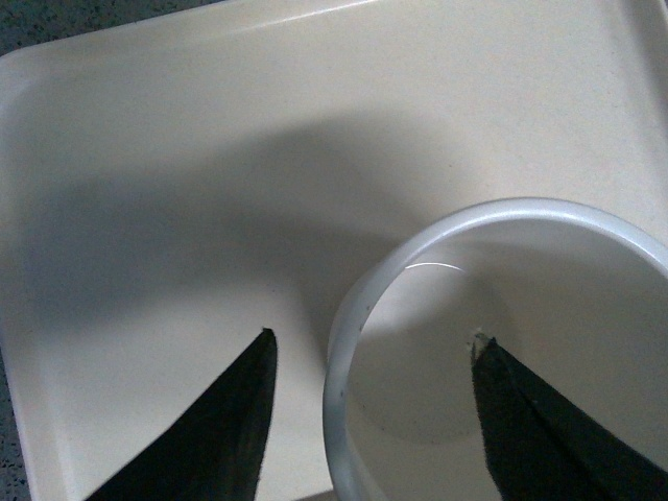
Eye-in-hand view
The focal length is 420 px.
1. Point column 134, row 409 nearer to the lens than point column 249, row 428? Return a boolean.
False
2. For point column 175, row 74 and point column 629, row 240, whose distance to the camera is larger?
Point column 175, row 74.
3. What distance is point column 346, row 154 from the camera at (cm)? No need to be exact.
17 centimeters.
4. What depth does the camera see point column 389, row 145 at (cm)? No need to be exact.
18 centimeters.
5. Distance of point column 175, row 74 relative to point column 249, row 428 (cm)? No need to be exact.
16 centimeters.
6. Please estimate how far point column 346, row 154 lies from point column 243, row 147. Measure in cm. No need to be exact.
4 centimeters.
